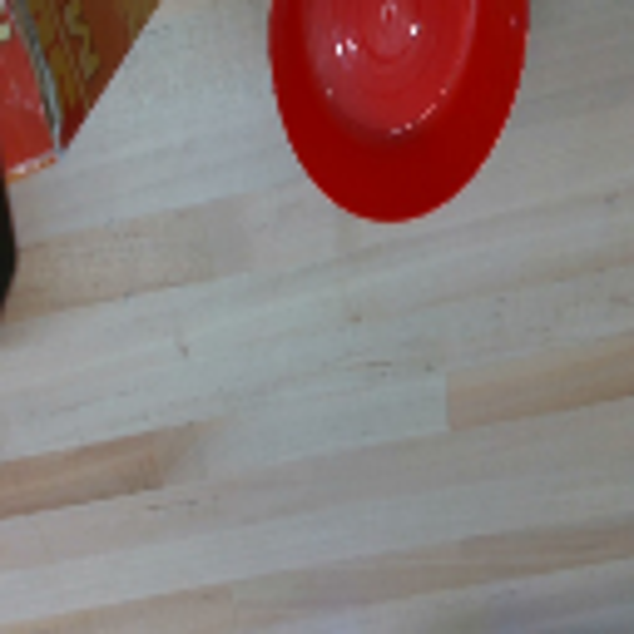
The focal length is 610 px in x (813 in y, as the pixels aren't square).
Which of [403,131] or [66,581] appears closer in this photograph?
[403,131]

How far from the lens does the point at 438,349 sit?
38.3 centimetres

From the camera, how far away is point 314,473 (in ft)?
1.375

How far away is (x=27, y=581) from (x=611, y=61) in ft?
1.517

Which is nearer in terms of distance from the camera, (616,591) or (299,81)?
(299,81)

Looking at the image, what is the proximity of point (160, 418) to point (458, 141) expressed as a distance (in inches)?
9.00

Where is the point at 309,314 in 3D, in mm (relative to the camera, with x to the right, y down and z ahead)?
(-5, 0, 375)

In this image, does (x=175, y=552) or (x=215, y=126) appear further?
(x=175, y=552)

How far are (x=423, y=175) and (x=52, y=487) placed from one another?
0.973 ft

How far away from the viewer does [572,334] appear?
0.379m

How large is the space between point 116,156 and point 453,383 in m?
0.227

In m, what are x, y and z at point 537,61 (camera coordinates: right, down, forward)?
(0.114, -0.099, 0.320)

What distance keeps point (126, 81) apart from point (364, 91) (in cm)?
12.6

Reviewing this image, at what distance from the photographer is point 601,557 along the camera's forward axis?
446mm

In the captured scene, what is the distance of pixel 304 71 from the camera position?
12.50 inches

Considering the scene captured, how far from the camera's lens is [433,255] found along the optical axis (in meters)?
0.360

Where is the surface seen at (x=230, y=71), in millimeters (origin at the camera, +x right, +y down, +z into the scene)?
(-46, -96, 323)

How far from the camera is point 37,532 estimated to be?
439 millimetres

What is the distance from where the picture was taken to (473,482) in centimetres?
42.2

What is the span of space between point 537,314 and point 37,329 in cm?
30.6

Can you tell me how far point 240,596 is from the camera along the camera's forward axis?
0.461 meters
